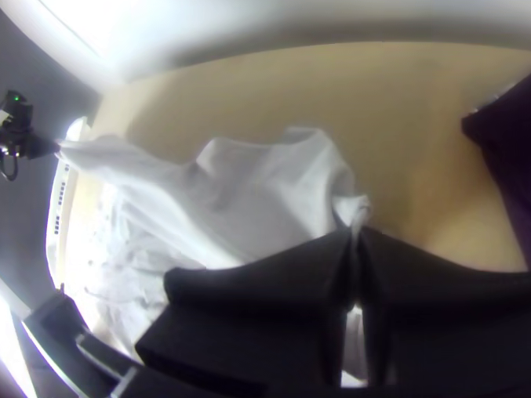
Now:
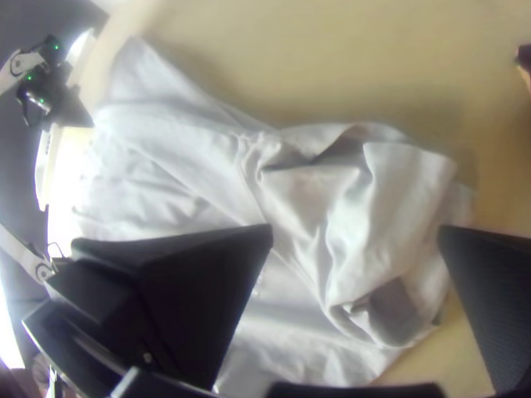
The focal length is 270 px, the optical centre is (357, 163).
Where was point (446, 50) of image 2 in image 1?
[395, 133]
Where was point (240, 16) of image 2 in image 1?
[211, 119]
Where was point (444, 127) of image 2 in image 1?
[399, 212]
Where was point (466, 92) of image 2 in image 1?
[417, 172]
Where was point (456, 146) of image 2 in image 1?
[412, 228]
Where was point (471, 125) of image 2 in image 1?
[425, 205]
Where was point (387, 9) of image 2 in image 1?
[337, 98]
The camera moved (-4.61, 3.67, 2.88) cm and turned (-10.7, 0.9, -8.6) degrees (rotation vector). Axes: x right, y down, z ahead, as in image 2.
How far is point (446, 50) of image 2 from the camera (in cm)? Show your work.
Match in image 1: (395, 133)
Lens distortion: too large to triangulate
Estimated depth ≈ 24.9 cm
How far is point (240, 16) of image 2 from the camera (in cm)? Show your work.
Match in image 1: (211, 119)
Lens distortion: too large to triangulate
Estimated depth ≈ 30.0 cm
